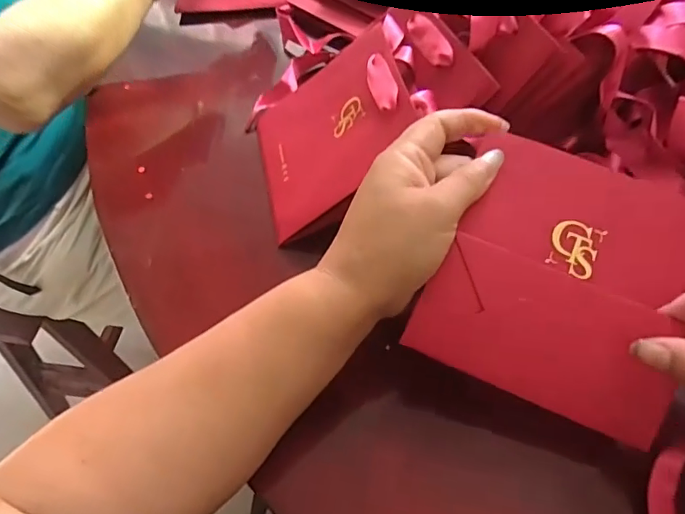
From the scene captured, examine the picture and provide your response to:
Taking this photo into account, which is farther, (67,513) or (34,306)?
(34,306)

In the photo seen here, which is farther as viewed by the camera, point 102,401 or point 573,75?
point 573,75

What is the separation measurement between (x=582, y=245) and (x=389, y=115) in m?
0.157

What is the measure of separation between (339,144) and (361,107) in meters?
0.032

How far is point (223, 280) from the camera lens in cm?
38.0

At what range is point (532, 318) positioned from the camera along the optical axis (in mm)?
278

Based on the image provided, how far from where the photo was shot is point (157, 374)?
0.862 ft

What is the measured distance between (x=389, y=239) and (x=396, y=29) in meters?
0.223

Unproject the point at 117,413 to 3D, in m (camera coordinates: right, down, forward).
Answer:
(-0.113, 0.079, 0.256)

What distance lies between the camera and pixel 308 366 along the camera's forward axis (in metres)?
0.269

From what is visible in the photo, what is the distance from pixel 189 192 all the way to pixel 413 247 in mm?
245

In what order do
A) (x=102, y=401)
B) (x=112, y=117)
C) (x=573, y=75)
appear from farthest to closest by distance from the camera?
(x=112, y=117) > (x=573, y=75) > (x=102, y=401)

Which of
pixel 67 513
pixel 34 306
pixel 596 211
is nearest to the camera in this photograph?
pixel 67 513

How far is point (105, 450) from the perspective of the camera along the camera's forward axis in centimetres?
24.8

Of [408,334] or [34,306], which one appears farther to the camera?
[34,306]

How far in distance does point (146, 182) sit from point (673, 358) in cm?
39.4

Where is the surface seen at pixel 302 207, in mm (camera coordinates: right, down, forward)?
(-31, -38, 392)

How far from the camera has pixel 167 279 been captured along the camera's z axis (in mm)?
380

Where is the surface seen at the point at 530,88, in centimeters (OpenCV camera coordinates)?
(12.9, -11.5, 35.0)

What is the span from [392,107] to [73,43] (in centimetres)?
28.9

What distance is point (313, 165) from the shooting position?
40.6 cm

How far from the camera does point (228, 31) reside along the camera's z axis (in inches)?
26.31

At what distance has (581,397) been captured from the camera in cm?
27.4
